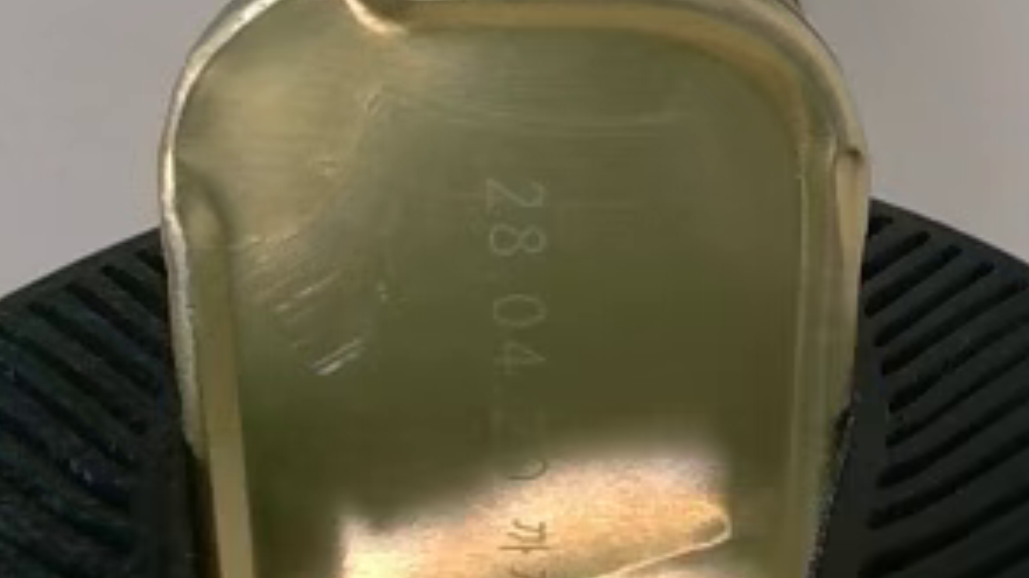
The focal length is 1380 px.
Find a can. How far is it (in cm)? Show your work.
Location: (512, 173)
Endpoints: (190, 444), (834, 444)
Size in pixels = 834 − 190 = 644 px
True size ≈ 4.5 cm
Distance from the camera = focal length × true size ÷ size in pixels = 1380 × 4.5 ÷ 644 = 9.6 cm
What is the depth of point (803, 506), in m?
0.098
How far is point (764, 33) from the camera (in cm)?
8.9
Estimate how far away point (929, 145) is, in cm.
34.9
